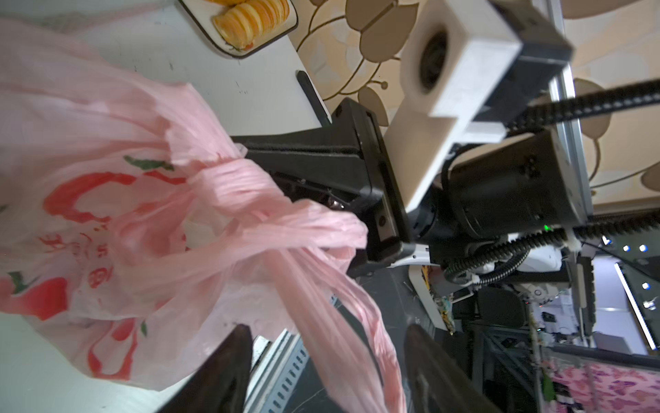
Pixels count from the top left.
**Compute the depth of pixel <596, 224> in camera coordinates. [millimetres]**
about 128 millimetres

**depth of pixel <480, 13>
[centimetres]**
about 7.4 centimetres

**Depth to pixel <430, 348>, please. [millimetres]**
about 76 millimetres

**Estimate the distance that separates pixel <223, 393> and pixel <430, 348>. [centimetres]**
about 6.7 centimetres

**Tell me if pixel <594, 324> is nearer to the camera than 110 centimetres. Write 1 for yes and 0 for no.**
1

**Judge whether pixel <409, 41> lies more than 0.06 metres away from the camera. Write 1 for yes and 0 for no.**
1

